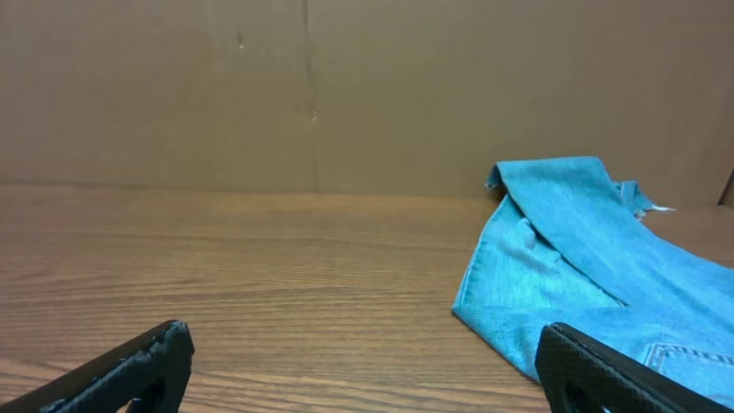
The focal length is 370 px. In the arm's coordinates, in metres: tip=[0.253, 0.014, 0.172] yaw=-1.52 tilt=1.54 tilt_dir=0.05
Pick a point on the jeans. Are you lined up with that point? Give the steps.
Jeans: at (571, 265)
Spot straight below the gripper: below the picture
Offset right in the picture ≈ 0.248 m
Offset up in the picture ≈ 0.296 m
Picture right, in the arm's axes = (cos(yaw), sin(yaw)) = (cos(-1.52), sin(-1.52)) = (0.051, -0.999)
Picture up, in the arm's axes = (-sin(yaw), cos(yaw)) = (0.999, 0.051)
Move = offset right · picture right + offset up · picture up = 0.248 · (0.051, -0.999) + 0.296 · (0.999, 0.051) = (0.308, -0.233) m
Target = tip + move = (0.253, 0.014) + (0.308, -0.233) = (0.561, -0.219) m
Length of the move = √(0.308² + (-0.233)²) = 0.386 m
Lined up (within 0.02 m)? 0.386 ≥ 0.02, so no
